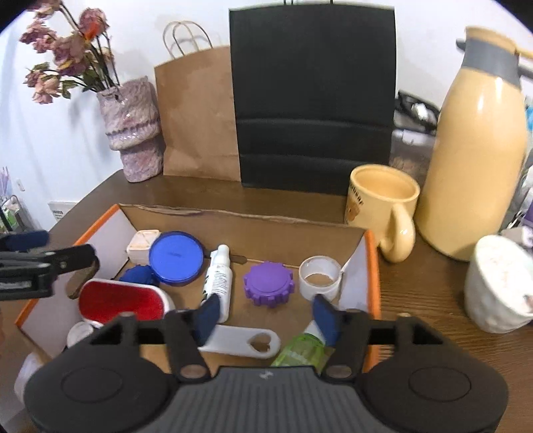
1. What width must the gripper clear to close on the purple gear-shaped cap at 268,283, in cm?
5.3 centimetres
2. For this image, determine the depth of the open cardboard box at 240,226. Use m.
0.270 metres
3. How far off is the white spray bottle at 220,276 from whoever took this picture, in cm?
25.1 centimetres
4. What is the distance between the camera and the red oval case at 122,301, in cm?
22.0 centimetres
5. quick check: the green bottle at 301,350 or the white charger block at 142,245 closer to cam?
the green bottle
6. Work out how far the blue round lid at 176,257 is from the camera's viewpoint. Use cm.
27.7 centimetres
